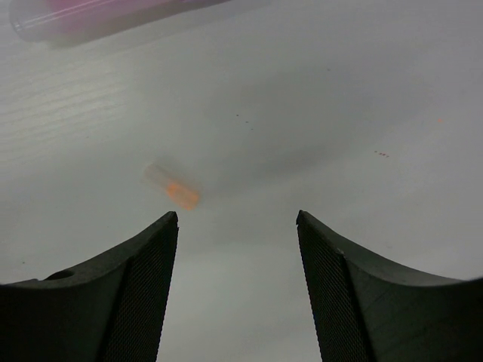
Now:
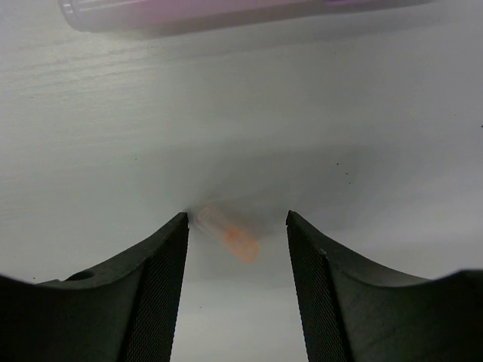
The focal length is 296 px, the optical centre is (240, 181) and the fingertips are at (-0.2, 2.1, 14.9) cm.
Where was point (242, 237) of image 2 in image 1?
[182, 189]
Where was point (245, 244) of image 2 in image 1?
[187, 196]
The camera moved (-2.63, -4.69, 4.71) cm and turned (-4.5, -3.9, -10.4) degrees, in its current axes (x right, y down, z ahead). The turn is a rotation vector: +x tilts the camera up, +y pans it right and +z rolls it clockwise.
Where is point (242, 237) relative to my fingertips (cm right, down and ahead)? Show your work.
Same point in image 1: (182, 189)
Lens distortion: small
With the camera's turn undone = (182, 189) rotated by (4.5, 3.9, 10.4) degrees = (204, 157)
Shift in y = 157 − 237 = -80 px
Pixels from centre = 157 − 181 = -24 px
Depth = (focal length × move down − pixels from centre × move ahead) ÷ shift = (296 × (-4.69) − (-24) × 4.71) ÷ (-80) = (-1388.24 − (-113.04)) ÷ (-80) = -1275.2 ÷ (-80) = 15.9 cm
Right of the camera = (x − centre x) × depth ÷ focal length = (242 − 240) × 15.9 ÷ 296 = 0.1 cm
Down from the camera = (y − centre y) × depth ÷ focal length = (237 − 181) × 15.9 ÷ 296 = 3.0 cm
Offset = (right, down, depth) − fingertips = (0.1, 3.0, 15.9) − (-0.2, 2.1, 14.9) = (0.3, 0.9, 1.0) cm
Between the fingers? maybe
